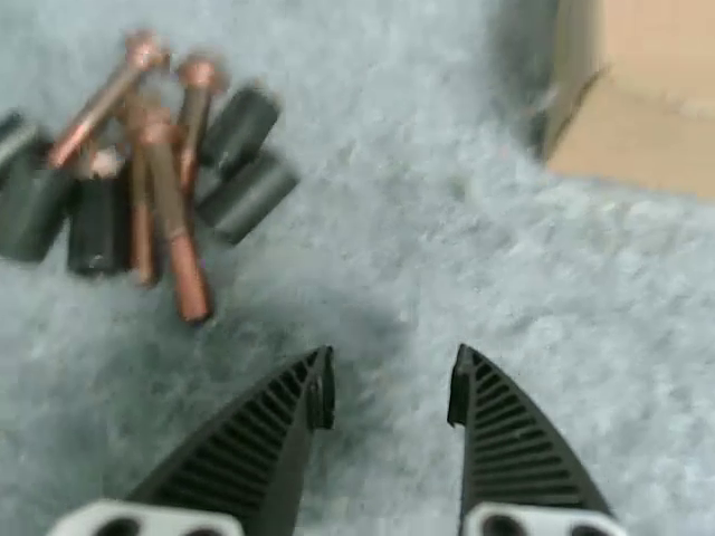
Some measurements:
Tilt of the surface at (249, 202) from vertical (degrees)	55
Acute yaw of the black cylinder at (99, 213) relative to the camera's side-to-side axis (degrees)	81
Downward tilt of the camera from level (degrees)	68
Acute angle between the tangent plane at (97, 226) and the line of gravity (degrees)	72
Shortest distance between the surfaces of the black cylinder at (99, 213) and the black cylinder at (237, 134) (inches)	1
